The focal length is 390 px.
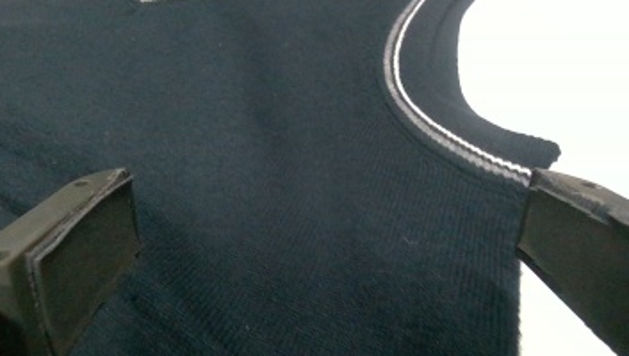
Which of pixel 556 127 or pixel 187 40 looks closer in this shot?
pixel 556 127

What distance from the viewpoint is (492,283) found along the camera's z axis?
0.100 metres

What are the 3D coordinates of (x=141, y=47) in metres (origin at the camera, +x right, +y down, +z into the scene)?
(-0.104, -0.079, 0.226)

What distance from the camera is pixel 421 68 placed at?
0.197 meters

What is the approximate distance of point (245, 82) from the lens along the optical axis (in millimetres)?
196

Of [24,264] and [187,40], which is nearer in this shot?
[24,264]

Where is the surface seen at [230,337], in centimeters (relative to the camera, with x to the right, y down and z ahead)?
(-2.1, 3.9, 9.5)

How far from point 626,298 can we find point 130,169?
0.157 meters

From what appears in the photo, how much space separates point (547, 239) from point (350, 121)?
0.102 meters

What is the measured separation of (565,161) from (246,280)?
0.136 meters

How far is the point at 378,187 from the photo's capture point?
0.138 m

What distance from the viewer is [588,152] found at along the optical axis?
0.164 metres

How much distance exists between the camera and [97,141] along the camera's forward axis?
16.9 centimetres

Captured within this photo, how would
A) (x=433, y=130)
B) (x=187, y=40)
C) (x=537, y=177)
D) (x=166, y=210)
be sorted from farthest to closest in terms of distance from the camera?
1. (x=187, y=40)
2. (x=433, y=130)
3. (x=166, y=210)
4. (x=537, y=177)

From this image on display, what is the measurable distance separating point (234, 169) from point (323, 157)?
0.036 meters

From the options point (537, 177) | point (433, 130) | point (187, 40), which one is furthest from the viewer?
point (187, 40)

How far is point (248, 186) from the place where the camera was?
143 millimetres

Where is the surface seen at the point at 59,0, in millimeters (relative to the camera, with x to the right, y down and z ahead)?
(-193, -134, 277)

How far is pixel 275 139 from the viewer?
0.166 metres

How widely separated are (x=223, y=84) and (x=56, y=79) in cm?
9.6

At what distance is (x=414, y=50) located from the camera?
208mm

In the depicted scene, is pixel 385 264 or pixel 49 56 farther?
pixel 49 56

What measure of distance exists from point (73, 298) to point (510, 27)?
0.850ft
